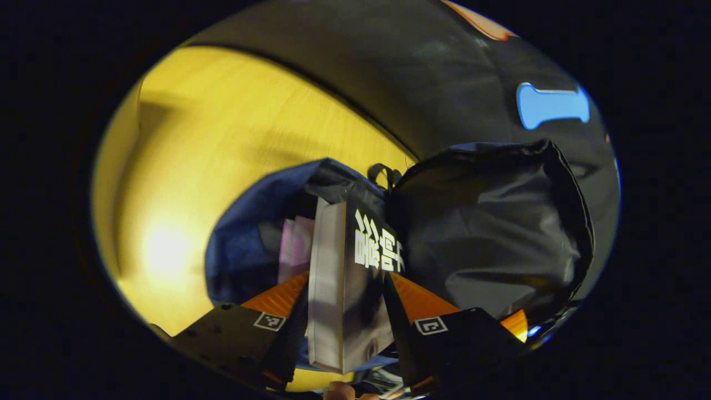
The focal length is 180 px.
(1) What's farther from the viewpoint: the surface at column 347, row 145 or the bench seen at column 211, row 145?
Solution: The surface at column 347, row 145 is more distant.
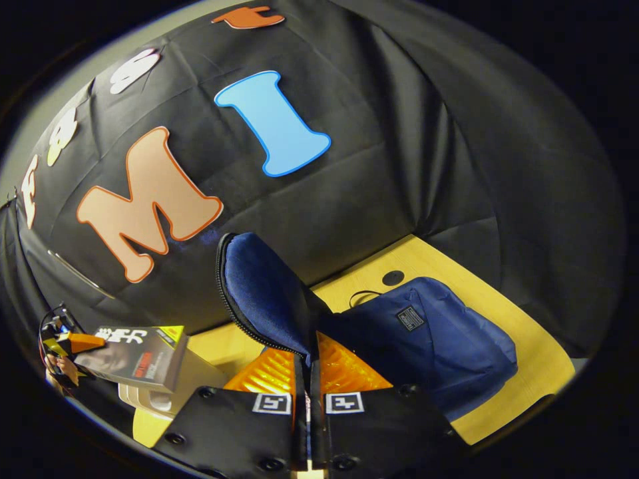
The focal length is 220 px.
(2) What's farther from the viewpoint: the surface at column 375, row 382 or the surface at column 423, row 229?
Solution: The surface at column 423, row 229 is more distant.
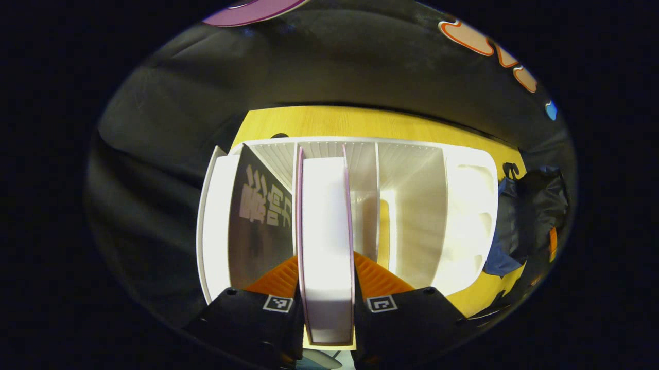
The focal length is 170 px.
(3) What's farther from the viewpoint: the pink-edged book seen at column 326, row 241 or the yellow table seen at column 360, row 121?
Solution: The yellow table is more distant.
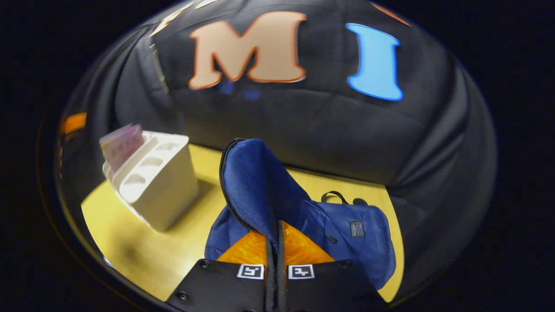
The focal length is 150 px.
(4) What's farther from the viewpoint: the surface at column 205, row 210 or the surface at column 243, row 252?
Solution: The surface at column 205, row 210 is more distant.
